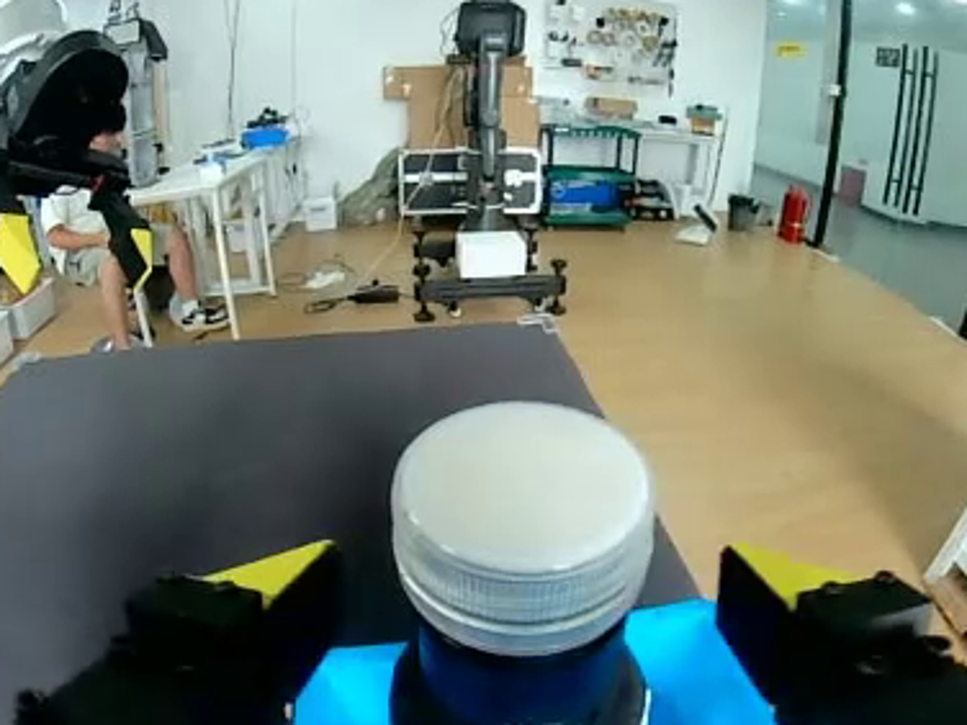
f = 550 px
Input: How wide should I open the fingers to get around the cap seen at x=518, y=500? Say it as you would aloud.
Output: Three centimetres.
